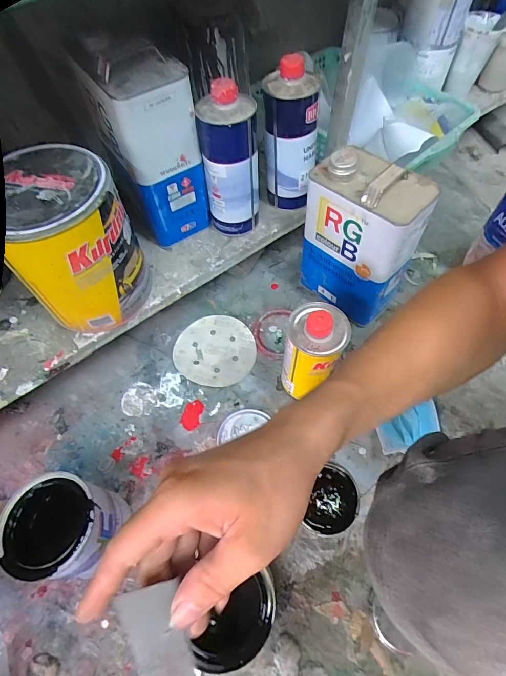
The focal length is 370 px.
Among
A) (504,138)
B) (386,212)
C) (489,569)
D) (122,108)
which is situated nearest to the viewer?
(489,569)

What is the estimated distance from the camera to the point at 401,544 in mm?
198

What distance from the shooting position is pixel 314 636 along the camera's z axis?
1.515 feet

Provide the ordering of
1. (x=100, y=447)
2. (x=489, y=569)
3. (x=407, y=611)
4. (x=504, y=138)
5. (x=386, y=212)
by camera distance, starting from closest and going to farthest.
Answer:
(x=489, y=569), (x=407, y=611), (x=386, y=212), (x=100, y=447), (x=504, y=138)

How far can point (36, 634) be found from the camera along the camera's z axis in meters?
0.47

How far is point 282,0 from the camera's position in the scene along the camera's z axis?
1.927 feet

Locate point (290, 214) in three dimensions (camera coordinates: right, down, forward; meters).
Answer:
(0.067, -0.222, 0.670)

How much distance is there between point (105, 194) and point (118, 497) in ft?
1.37

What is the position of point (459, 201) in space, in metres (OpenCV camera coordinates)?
(0.480, -0.316, 0.866)

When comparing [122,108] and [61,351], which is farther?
[61,351]

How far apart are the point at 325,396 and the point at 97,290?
0.37m

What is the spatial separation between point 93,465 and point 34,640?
21.4cm

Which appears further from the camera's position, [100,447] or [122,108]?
[100,447]

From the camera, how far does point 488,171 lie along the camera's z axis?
0.91 metres

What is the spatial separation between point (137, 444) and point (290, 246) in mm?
488

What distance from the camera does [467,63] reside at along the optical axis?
30.11 inches

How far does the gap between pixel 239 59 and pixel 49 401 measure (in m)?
0.61

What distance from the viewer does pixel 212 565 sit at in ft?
0.67

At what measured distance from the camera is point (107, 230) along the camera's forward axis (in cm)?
44.8

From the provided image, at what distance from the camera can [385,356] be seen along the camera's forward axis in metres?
0.28

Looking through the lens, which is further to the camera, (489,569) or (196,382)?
(196,382)

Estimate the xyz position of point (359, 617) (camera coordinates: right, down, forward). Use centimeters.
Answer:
(13.4, 35.1, 47.0)

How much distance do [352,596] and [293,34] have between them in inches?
36.04
